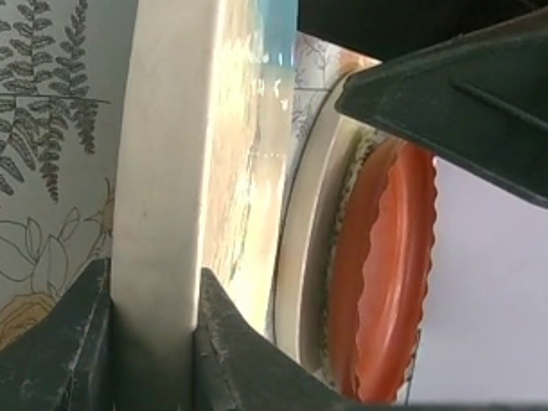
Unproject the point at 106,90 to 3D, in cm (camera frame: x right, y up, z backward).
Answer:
(-4.8, 3.3, -19.8)

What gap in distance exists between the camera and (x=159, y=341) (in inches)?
4.29

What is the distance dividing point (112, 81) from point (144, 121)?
10.2cm

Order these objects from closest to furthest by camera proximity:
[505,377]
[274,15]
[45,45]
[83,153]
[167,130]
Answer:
[167,130], [45,45], [83,153], [274,15], [505,377]

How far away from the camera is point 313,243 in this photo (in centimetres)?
36.6

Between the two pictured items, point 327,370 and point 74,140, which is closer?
point 74,140

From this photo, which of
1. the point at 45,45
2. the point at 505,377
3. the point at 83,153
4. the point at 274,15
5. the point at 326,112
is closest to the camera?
the point at 45,45

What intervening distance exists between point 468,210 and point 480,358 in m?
0.164

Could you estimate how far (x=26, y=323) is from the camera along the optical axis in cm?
18.3

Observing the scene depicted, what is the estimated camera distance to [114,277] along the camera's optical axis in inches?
4.26

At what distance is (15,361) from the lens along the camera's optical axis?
87 millimetres

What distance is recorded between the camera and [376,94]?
23.3cm

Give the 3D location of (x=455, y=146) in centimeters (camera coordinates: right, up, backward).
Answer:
(5.9, 2.0, -24.7)

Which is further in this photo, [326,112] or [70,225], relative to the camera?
[326,112]

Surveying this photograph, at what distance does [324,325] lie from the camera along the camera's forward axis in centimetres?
37.8

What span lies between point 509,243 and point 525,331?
3.79 inches

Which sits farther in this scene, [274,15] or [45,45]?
[274,15]

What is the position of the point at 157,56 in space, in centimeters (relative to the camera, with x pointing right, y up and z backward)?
(-1.8, 2.2, -10.4)

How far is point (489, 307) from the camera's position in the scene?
0.814 metres

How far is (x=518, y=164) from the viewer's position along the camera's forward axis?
0.822 feet

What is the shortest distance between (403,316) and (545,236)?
346mm

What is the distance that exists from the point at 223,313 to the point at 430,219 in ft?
1.344

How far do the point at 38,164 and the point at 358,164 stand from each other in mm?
250
